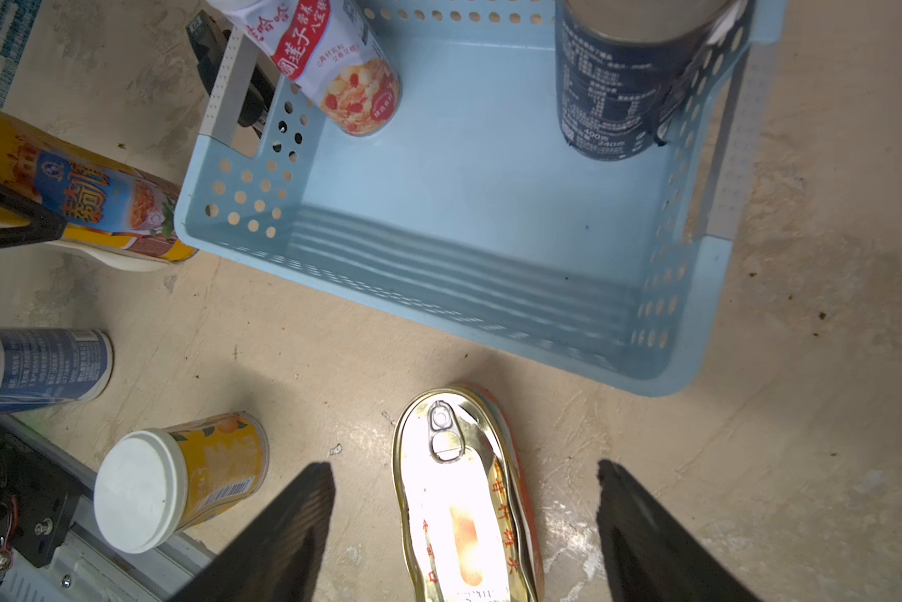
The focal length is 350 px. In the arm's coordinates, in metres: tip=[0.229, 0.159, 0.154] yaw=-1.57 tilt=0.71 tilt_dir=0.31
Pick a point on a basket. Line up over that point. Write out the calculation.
Basket: pixel (484, 206)
Where the gripper would land: (519, 416)
Error right in the picture ~ -0.022 m
Error up in the picture ~ 0.137 m
Picture right, in the arm's axes = (cos(yaw), sin(yaw)) = (cos(-1.57), sin(-1.57)) = (0.001, -1.000)
Picture up, in the arm's axes = (-sin(yaw), cos(yaw)) = (1.000, 0.001)
Move = error right * picture right + error up * picture up = -0.022 * (0.001, -1.000) + 0.137 * (1.000, 0.001) = (0.137, 0.022) m
New position = tip + move = (0.229, 0.159) + (0.137, 0.022) = (0.366, 0.181) m
Length of the move = sqrt(0.137**2 + 0.022**2) = 0.139 m
Lined up to begin with (within 0.02 m)? 0.139 >= 0.02, so no
